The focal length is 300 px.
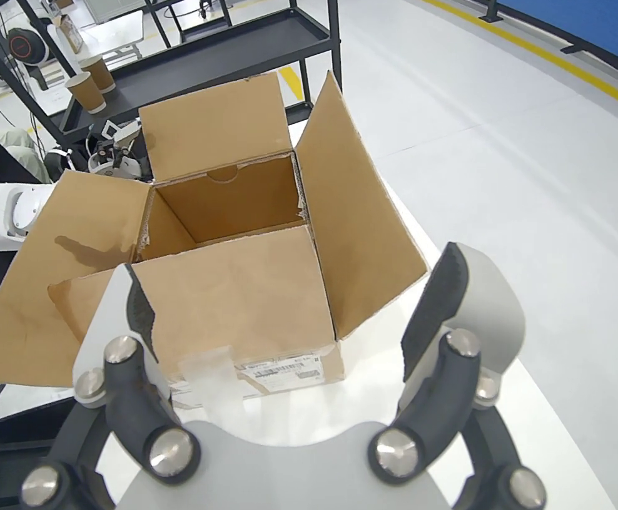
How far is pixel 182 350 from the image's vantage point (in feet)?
0.936

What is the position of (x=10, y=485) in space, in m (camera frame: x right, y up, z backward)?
(-0.640, -0.497, -0.600)

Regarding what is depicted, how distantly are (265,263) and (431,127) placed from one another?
5.214 ft

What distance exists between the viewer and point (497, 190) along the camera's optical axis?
1283mm

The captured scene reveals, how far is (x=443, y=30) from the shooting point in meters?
2.141

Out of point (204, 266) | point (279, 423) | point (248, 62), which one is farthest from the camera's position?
point (248, 62)

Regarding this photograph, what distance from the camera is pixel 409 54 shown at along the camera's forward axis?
6.522ft

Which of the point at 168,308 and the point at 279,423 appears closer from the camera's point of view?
the point at 168,308

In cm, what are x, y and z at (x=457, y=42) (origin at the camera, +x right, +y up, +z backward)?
(104.5, 147.2, -200.6)

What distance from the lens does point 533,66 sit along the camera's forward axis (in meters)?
1.752

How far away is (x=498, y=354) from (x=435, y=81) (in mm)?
2128

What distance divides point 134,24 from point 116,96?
4.297ft

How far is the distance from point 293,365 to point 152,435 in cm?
27.6

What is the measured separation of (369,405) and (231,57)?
91.7cm

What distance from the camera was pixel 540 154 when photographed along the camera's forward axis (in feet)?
4.478

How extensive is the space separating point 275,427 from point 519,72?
229.5cm

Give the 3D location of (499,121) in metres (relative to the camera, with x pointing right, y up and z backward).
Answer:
(0.981, 0.674, -1.515)

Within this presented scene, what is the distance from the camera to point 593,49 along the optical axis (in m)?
1.591

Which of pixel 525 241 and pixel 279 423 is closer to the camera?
pixel 279 423

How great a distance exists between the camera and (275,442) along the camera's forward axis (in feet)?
1.244

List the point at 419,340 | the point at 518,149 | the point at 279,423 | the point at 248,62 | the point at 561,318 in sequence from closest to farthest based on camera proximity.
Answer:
the point at 419,340 → the point at 279,423 → the point at 248,62 → the point at 561,318 → the point at 518,149

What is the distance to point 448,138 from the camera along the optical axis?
1.487 metres

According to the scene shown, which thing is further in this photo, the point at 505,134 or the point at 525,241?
the point at 505,134
